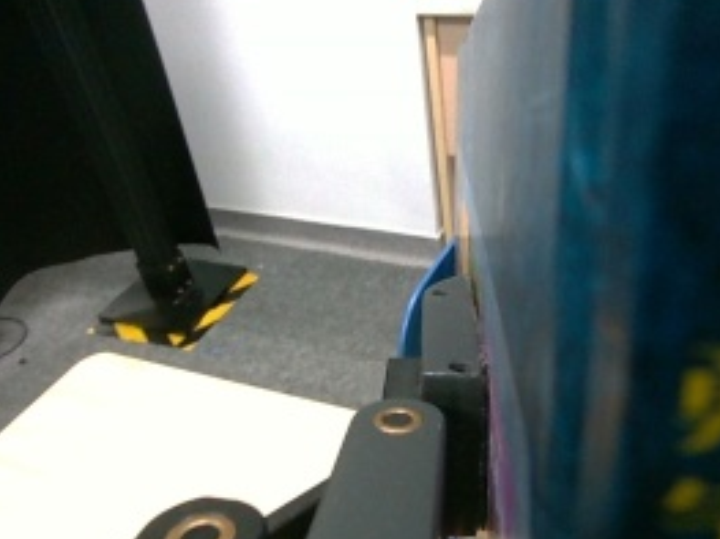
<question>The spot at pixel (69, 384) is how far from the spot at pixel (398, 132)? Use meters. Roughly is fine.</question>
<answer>1.09m</answer>
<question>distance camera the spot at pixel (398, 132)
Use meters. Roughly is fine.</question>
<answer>Close to 1.53m.</answer>
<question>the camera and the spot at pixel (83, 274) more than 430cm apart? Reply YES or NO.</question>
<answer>NO</answer>
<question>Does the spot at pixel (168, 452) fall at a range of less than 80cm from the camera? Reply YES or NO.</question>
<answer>YES</answer>
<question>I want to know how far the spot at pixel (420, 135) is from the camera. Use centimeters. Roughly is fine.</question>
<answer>Depth: 151cm.</answer>
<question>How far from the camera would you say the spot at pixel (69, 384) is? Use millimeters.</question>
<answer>Estimated at 633mm.</answer>
